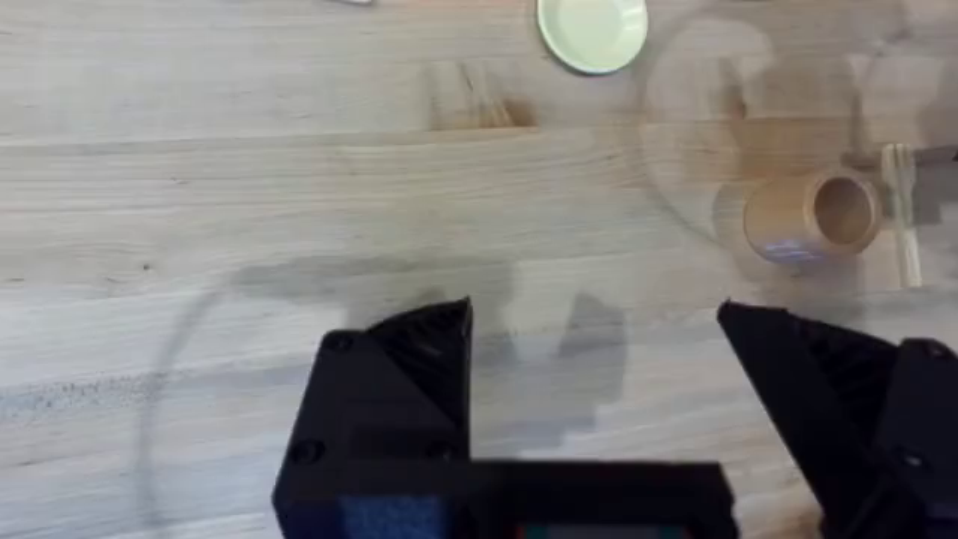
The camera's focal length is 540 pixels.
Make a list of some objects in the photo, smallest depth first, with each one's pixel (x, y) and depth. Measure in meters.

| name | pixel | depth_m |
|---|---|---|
| wooden cup | [831, 214] | 0.369 |
| light green plate | [589, 36] | 0.379 |

